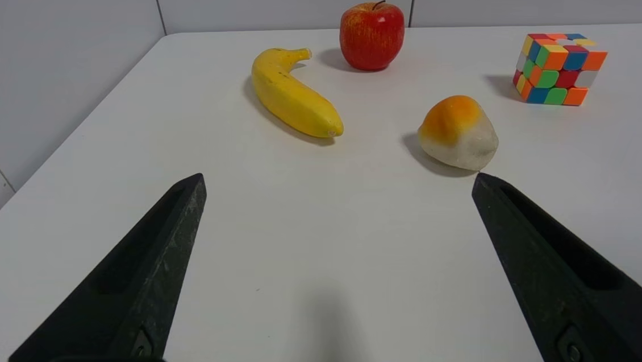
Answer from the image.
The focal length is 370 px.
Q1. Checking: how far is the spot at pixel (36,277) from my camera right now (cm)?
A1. 23.0 cm, roughly.

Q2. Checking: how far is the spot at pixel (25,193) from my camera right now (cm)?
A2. 29.4 cm, roughly.

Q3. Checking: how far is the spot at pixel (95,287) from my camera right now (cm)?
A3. 7.3 cm, roughly.

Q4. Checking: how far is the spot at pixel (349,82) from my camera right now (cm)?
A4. 44.7 cm, roughly.

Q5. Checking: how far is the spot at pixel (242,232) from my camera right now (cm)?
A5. 25.9 cm, roughly.

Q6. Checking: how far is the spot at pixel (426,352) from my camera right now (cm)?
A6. 19.4 cm, roughly.

